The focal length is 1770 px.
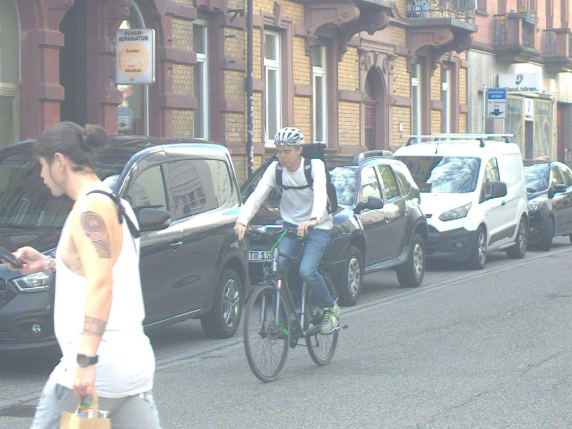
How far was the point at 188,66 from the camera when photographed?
26432 millimetres

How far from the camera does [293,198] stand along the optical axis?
13.4 meters

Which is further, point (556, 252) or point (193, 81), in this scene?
point (556, 252)

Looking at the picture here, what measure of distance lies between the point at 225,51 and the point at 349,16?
415 cm

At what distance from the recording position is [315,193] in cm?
1339

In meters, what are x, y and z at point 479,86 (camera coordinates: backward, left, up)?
(-42.72, -4.66, 3.06)

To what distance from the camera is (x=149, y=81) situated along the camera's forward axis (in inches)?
953

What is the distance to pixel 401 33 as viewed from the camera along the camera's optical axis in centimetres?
3664

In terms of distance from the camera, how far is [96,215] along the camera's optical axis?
229 inches

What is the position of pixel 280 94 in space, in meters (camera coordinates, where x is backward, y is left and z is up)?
(-30.76, 0.09, 2.08)

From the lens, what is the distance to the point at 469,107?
42160mm

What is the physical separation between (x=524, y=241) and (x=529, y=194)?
0.77 meters

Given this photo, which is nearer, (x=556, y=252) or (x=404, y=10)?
(x=556, y=252)

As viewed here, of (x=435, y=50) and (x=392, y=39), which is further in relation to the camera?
(x=435, y=50)

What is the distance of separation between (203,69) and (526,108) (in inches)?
698

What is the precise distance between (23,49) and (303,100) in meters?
9.40

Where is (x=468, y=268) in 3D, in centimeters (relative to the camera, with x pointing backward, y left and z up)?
(-2529, -259, -76)

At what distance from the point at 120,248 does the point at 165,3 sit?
20147mm

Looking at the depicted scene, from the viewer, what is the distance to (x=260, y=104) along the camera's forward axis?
2932cm

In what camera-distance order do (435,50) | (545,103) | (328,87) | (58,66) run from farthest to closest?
(545,103) → (435,50) → (328,87) → (58,66)

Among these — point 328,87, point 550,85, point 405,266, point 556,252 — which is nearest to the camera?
point 405,266

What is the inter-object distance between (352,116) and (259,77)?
190 inches

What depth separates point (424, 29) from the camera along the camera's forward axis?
38.2 meters
